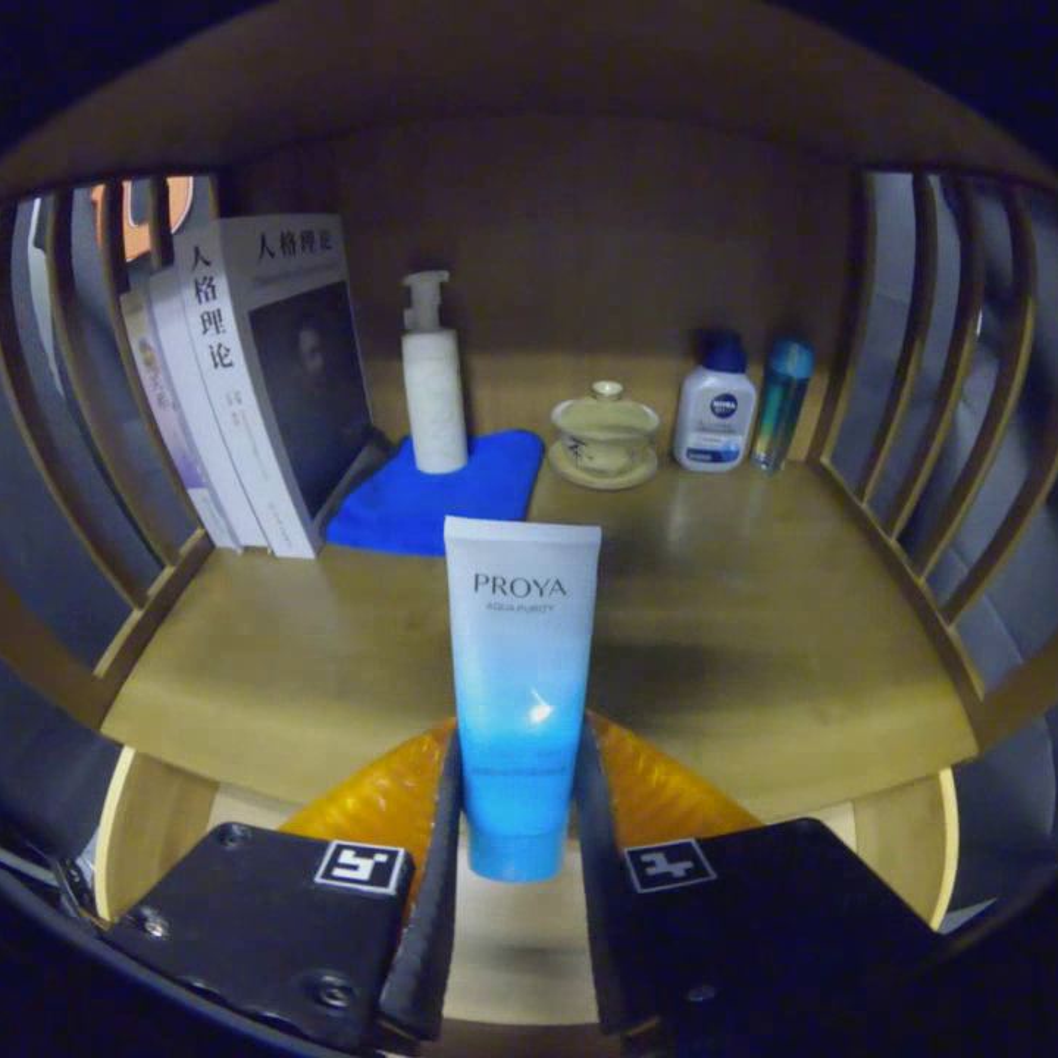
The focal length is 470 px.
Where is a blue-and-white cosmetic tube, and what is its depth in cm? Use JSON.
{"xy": [519, 661], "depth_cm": 11.6}
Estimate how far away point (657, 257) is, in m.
0.280
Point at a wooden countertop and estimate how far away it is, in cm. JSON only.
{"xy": [750, 647], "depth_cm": 23.0}
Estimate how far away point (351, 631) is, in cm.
25.0
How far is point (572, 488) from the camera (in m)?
0.359
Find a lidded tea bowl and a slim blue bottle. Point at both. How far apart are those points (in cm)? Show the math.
Lidded tea bowl: at (606, 434), depth ≈ 32.6 cm
Slim blue bottle: at (783, 400), depth ≈ 33.3 cm
Gap across the image ≈ 16.1 cm
Depth gap = 33.3 - 32.6 = 0.7 cm
Total distance = √(gap across the image² + depth gap²) = √(16.1² + 0.7²) = 16.1 cm
